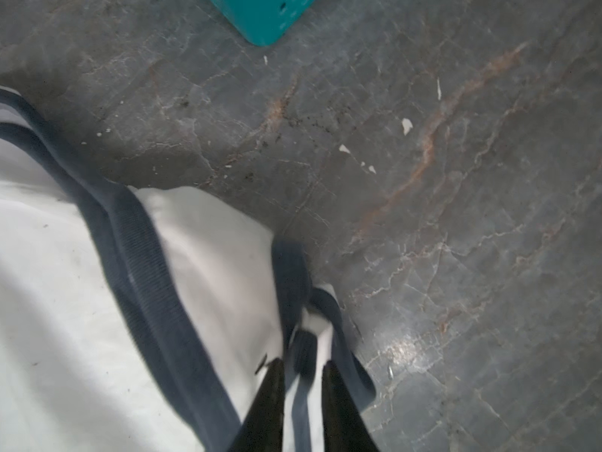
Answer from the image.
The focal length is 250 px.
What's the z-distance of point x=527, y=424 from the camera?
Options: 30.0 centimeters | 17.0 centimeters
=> 17.0 centimeters
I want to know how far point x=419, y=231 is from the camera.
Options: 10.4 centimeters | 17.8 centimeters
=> 17.8 centimeters
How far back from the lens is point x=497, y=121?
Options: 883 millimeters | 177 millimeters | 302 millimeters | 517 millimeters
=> 177 millimeters
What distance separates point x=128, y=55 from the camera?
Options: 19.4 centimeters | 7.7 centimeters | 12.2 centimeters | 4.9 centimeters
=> 19.4 centimeters
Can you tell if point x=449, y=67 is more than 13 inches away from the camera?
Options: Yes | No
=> No
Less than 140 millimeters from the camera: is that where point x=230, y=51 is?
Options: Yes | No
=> No
